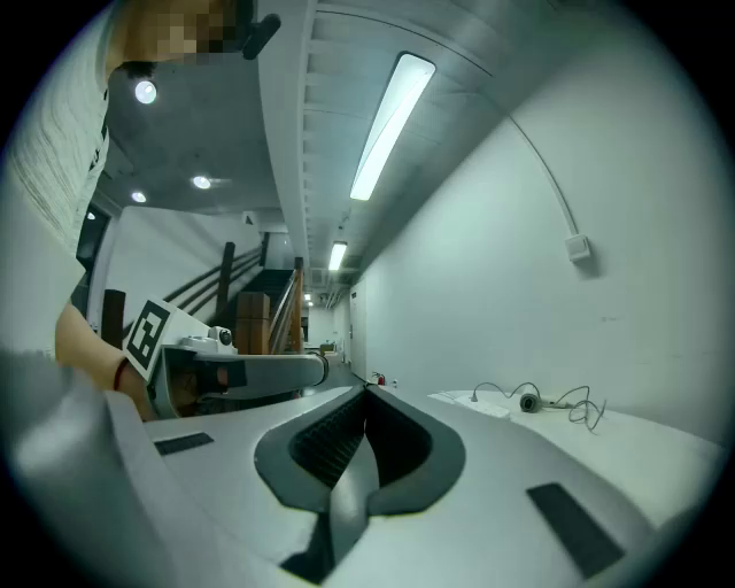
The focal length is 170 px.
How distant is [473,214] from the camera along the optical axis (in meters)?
0.898

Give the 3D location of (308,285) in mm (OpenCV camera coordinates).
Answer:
(-1480, -282, 4134)

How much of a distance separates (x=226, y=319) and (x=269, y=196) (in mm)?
2089

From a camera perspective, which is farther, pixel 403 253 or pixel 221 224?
pixel 221 224

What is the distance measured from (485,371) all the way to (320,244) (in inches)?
113.31

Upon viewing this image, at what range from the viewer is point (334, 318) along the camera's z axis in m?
4.406

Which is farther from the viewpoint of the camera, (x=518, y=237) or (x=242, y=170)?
(x=242, y=170)

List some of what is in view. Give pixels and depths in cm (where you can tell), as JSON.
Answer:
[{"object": "hair dryer", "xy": [528, 403]}, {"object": "power strip", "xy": [482, 399], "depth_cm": 60.6}]

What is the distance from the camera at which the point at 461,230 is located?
39.71 inches

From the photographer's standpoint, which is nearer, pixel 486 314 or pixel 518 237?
pixel 518 237

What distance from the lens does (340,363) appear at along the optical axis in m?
4.121

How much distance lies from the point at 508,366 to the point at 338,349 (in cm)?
399.3

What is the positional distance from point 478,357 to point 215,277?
132.79 inches

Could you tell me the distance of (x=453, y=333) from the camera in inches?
41.78

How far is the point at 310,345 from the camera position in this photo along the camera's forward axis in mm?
4241

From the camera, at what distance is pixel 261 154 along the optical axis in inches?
57.42

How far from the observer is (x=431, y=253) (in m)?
1.331

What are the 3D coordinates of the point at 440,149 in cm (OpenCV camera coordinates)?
(61.3, -124.6, 113.3)
